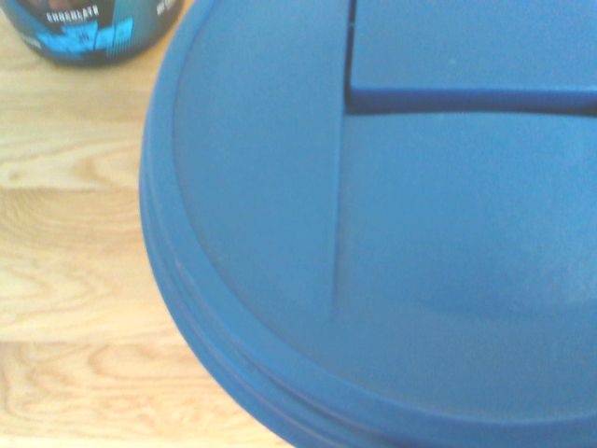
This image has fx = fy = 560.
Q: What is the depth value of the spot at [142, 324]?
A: 32.3 centimeters from the camera.
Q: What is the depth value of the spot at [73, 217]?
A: 35.7 centimeters from the camera.
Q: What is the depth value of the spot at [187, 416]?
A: 29.9 centimeters from the camera.
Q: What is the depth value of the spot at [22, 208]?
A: 36.2 centimeters from the camera.
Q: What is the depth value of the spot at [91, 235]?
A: 35.1 centimeters from the camera.
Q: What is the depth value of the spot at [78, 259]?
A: 34.4 centimeters from the camera.
